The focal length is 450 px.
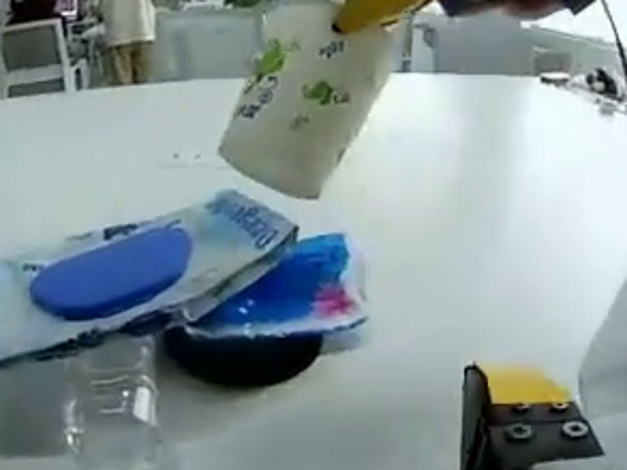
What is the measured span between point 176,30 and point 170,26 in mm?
32

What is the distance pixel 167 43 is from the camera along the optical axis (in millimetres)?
1606

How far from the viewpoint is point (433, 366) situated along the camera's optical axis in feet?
1.001

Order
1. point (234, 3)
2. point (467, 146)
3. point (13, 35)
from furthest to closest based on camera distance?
point (234, 3), point (13, 35), point (467, 146)

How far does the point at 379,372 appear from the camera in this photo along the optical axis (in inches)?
11.78

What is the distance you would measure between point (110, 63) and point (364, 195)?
2611 millimetres

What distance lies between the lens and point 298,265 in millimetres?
330

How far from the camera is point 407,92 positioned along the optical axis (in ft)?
3.475

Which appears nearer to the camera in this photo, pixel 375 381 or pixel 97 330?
pixel 97 330

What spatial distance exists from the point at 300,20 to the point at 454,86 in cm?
111.6

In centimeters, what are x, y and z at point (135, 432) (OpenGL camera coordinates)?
(-8.4, -10.3, -20.1)

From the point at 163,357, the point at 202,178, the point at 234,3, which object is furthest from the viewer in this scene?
the point at 234,3

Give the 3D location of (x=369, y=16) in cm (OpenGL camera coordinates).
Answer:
(2.8, 9.3, -18.1)

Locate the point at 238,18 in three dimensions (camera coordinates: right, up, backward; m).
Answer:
(-0.273, 0.859, -1.632)

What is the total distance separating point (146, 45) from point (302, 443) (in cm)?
280.1

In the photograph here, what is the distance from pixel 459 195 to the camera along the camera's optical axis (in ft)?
1.818

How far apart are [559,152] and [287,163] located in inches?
28.65

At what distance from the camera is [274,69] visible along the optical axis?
191 millimetres

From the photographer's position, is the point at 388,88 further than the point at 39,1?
No

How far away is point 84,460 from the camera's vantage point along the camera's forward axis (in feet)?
0.667

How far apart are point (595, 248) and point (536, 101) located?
32.31 inches

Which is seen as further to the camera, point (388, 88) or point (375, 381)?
point (388, 88)

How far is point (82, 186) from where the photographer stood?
516 millimetres
